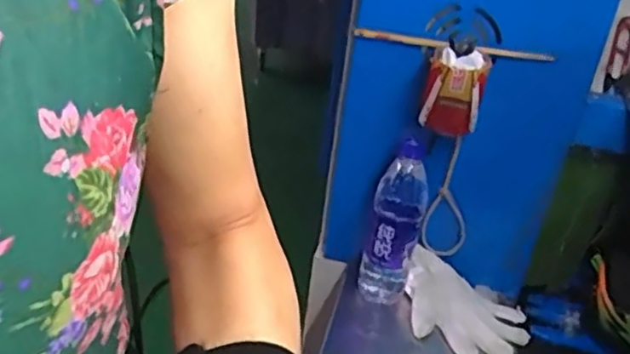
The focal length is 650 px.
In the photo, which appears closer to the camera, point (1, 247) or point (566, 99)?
point (1, 247)

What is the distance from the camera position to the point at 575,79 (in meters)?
0.780

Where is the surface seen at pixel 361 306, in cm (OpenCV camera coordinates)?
(6.4, 18.0, 90.5)

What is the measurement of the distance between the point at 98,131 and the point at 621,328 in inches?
31.97

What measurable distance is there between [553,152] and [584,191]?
94 millimetres

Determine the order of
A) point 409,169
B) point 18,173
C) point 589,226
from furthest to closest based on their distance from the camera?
1. point 589,226
2. point 409,169
3. point 18,173

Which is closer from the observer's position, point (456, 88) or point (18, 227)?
point (18, 227)

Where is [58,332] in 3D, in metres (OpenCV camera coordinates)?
(-0.090, 0.054, 0.228)

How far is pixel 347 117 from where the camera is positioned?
2.836ft

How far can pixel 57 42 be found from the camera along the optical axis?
0.203 metres

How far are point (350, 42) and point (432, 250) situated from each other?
301 millimetres

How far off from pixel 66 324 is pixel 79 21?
10.5cm

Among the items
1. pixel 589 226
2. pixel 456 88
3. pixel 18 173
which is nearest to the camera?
pixel 18 173

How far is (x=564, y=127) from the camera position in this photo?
0.795 metres

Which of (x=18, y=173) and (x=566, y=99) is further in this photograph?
(x=566, y=99)

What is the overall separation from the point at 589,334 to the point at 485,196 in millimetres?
239

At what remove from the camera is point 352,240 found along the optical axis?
915mm

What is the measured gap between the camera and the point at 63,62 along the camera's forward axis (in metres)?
0.206

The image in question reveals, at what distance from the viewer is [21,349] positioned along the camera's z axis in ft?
0.700

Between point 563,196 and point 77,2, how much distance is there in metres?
0.795

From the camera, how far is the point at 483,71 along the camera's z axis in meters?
0.721

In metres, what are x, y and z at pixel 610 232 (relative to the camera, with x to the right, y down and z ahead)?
(0.388, 0.073, 0.857)

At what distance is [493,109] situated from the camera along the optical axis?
2.802 ft
